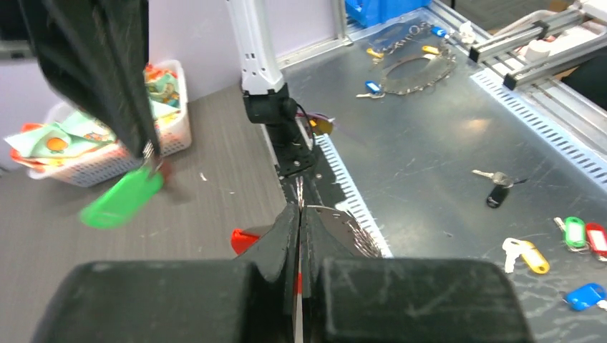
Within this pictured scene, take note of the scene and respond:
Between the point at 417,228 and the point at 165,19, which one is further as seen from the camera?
the point at 165,19

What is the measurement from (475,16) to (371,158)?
7.338 ft

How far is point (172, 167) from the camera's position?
702 mm

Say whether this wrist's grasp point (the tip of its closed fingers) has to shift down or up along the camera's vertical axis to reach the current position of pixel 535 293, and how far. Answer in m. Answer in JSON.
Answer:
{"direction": "down", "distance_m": 0.142}

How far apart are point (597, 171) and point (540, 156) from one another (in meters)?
0.076

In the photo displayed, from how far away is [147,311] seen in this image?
3.2cm

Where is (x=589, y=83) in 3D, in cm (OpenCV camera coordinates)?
(56.0, -17.7, 60.0)

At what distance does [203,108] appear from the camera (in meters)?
0.809

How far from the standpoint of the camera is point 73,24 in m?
0.138

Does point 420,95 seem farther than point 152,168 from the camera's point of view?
Yes

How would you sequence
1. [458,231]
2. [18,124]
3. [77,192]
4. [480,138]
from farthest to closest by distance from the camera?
[18,124] → [77,192] → [480,138] → [458,231]

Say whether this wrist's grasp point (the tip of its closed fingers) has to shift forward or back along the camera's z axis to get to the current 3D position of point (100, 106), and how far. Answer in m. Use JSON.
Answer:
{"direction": "forward", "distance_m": 0.020}

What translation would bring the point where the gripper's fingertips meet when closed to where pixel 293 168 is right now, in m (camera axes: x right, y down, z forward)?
(-0.018, -0.027, 0.465)

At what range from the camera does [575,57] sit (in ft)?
1.996

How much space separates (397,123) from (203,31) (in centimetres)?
51.8

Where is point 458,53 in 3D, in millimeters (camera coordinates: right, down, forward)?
(364, -282, 719)

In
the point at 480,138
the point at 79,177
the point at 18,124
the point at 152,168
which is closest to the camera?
the point at 152,168

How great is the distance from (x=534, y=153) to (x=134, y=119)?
2.003 feet

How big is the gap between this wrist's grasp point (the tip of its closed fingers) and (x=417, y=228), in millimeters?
399

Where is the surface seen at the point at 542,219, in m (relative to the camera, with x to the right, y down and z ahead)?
(0.360, 0.069, 0.461)

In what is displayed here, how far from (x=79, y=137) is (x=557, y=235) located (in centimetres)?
91.9

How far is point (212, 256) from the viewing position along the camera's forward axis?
548mm

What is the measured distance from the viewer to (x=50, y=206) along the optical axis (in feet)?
2.338

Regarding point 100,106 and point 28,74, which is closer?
point 100,106

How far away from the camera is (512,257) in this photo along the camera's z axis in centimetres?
43.6

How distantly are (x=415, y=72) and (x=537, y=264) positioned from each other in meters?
0.464

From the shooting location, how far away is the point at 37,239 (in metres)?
0.659
